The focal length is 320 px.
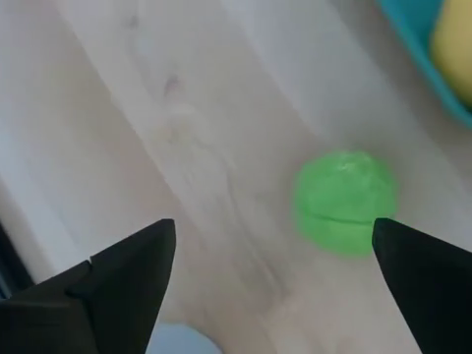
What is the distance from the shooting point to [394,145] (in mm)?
160

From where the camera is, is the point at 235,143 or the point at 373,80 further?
the point at 235,143

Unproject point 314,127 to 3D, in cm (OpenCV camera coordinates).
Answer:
(4.3, -2.7, 17.3)

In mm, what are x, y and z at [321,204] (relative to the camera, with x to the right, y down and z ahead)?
(37, 12, 138)

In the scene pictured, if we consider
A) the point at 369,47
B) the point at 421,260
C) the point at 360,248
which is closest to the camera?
the point at 421,260

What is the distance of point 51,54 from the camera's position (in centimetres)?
23.0

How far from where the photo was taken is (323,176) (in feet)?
0.457

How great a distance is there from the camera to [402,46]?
0.154 m

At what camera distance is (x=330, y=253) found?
0.177m

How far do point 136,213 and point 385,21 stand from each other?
0.615 ft

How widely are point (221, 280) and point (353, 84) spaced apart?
0.461 feet

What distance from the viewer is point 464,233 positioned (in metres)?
0.153

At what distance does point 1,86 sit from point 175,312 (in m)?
0.216

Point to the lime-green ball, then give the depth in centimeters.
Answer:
(344, 201), 13.4 centimeters

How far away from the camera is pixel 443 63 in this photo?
0.120 metres

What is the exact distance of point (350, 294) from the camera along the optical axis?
0.176 meters

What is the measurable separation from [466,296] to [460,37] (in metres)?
0.096

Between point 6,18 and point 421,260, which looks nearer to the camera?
point 421,260
